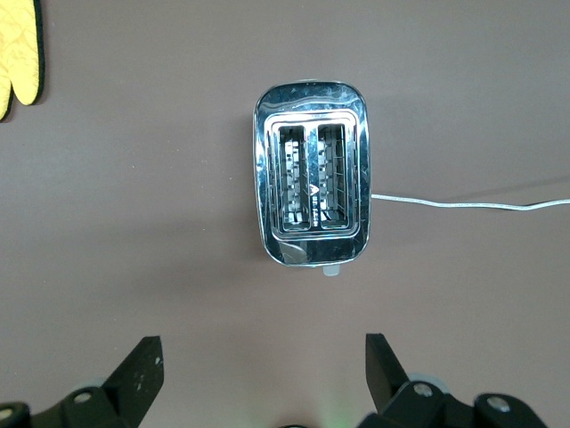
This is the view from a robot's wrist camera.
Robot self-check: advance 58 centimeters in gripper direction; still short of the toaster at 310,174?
No

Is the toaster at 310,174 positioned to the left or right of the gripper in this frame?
right

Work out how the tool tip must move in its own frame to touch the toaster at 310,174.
4.5 centimeters to the right; 7.9 centimeters up; 30.7 centimeters forward

